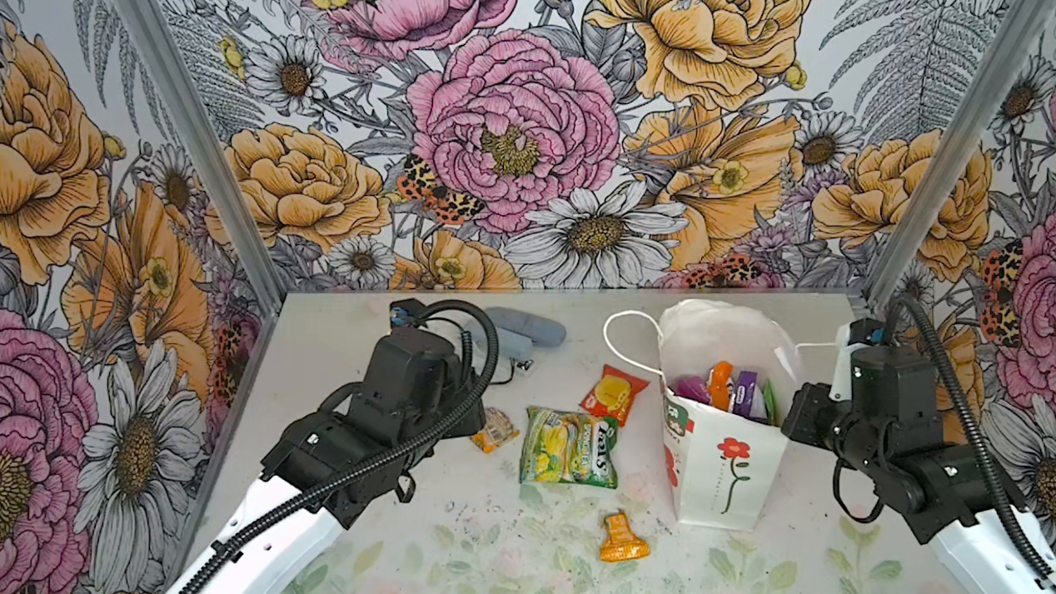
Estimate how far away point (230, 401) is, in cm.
110.9
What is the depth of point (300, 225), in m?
1.138
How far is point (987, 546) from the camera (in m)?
0.470
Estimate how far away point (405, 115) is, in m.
0.982
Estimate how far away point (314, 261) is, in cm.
120.4
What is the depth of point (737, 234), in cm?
117.4
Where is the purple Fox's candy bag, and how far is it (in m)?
(743, 390), 0.857 m
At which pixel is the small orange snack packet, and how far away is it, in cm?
(621, 545), 90.0 cm
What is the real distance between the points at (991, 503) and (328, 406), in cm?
53.5
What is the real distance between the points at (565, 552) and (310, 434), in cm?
51.8
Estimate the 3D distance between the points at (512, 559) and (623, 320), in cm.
38.1
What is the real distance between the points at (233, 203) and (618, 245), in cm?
67.4
